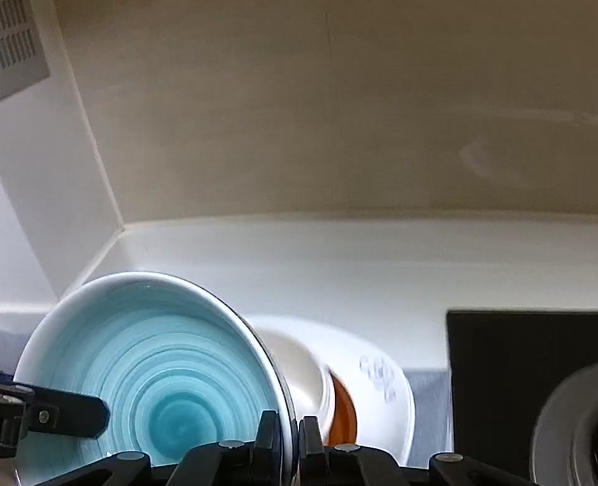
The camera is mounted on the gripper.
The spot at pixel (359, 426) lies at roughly 28.3 cm from the camera.
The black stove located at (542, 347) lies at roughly 34.5 cm from the camera.
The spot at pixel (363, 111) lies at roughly 41.5 cm from the camera.
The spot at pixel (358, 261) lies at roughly 47.9 cm from the camera.
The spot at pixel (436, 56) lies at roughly 37.4 cm from the camera.
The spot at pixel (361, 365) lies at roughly 32.3 cm from the camera.
